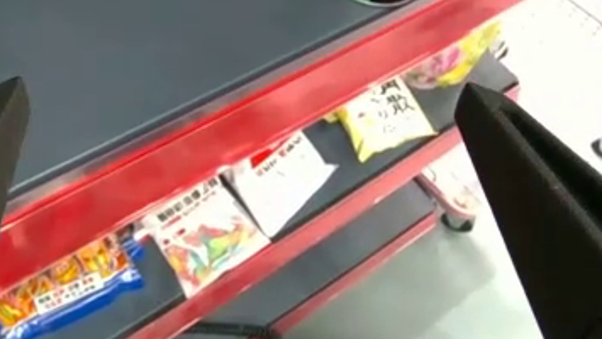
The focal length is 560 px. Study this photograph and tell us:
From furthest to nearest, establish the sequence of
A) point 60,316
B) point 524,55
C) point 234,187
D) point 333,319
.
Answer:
point 333,319 → point 524,55 → point 234,187 → point 60,316

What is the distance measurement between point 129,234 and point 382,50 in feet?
1.378

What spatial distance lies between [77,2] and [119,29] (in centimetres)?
3.5

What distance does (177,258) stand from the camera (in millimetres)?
661

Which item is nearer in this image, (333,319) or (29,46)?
(29,46)

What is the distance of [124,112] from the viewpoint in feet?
0.938

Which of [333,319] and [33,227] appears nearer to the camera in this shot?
[33,227]

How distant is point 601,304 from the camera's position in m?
0.094

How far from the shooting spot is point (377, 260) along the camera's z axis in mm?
1226

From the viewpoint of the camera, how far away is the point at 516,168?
11.4cm

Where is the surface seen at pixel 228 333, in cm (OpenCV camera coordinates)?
(-13.7, 30.0, 103.8)

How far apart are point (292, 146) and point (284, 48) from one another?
1.392ft

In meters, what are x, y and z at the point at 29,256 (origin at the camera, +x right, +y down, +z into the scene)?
(-0.135, 0.044, 0.263)

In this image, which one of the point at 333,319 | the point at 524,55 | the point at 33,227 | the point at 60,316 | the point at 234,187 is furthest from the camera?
the point at 333,319

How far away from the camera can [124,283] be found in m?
0.624

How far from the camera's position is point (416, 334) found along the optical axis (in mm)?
1319

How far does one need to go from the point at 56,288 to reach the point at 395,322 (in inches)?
34.89

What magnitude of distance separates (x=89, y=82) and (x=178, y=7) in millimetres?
79

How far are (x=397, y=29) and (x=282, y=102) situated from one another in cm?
9.6

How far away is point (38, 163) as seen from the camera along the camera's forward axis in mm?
260

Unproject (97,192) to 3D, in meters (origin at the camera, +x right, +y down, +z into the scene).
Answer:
(-0.103, 0.012, 0.273)

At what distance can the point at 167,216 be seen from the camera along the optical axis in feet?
2.175
